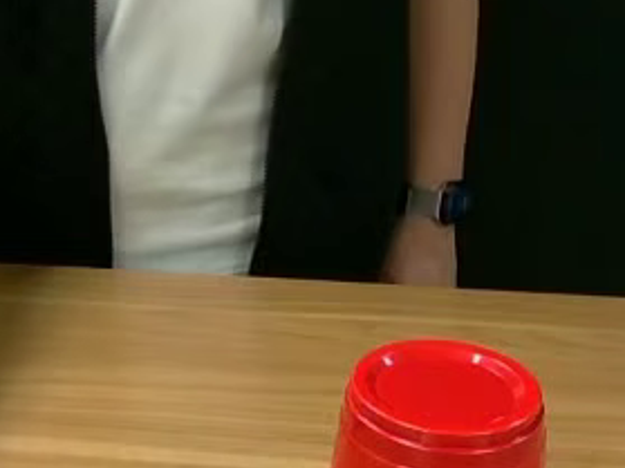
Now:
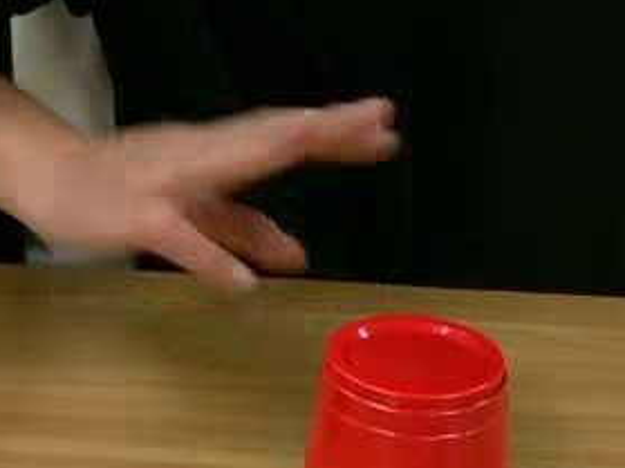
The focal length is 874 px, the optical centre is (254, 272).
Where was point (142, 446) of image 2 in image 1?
[143, 446]
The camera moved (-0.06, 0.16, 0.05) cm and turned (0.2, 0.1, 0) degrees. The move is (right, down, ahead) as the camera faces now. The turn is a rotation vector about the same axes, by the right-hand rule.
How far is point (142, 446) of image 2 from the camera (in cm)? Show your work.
Same point in image 1: (143, 446)
Lens distortion: small
Corrected for the turn = (143, 446) rotated by (-0.2, -0.1, 0) degrees = (141, 449)
Shift in y = 449 - 446 = 3 px, too small to triangulate
Depth ~ 44.7 cm
